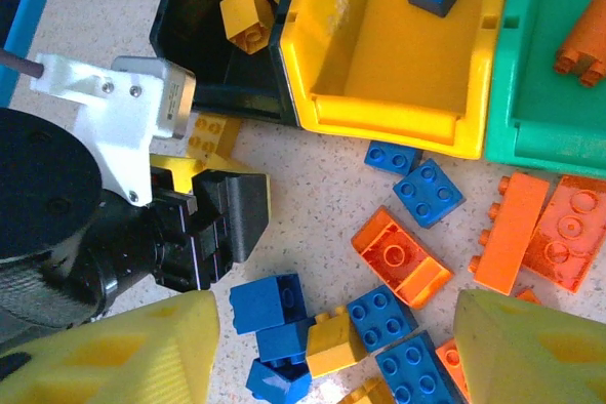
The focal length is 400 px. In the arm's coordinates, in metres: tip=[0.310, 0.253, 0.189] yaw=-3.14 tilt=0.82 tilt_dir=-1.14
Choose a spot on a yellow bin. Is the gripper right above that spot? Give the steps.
Yellow bin: at (381, 70)
Going straight down, the gripper lands at: (449, 286)
Offset right in the image ≈ -0.036 m
Offset up in the image ≈ 0.150 m
Image right, in the arm's axes = (cos(yaw), sin(yaw)) = (cos(-3.14), sin(-3.14)) = (-1.000, -0.002)
Image up, in the arm's axes = (-sin(yaw), cos(yaw)) = (0.002, -1.000)
Move = offset right × image right + offset up × image up = -0.036 × (-1.000, -0.002) + 0.150 × (0.002, -1.000) = (0.036, -0.150) m
Goal = tip + move = (0.310, 0.253) + (0.036, -0.150) = (0.346, 0.103) m
Distance to move = √(0.036² + (-0.150)²) = 0.154 m
Lined up (within 0.02 m)? 0.154 ≥ 0.02, so no
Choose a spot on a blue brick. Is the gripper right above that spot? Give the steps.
Blue brick: at (427, 193)
Going straight down, the gripper lands at: (449, 286)
Offset right in the image ≈ -0.007 m
Offset up in the image ≈ 0.055 m
Image right, in the arm's axes = (cos(yaw), sin(yaw)) = (cos(-3.14), sin(-3.14)) = (-1.000, -0.002)
Image up, in the arm's axes = (-sin(yaw), cos(yaw)) = (0.002, -1.000)
Move = offset right × image right + offset up × image up = -0.007 × (-1.000, -0.002) + 0.055 × (0.002, -1.000) = (0.007, -0.055) m
Goal = tip + move = (0.310, 0.253) + (0.007, -0.055) = (0.317, 0.198) m
Distance to move = √(0.007² + (-0.055)²) = 0.055 m
Lined up (within 0.02 m)? 0.055 ≥ 0.02, so no
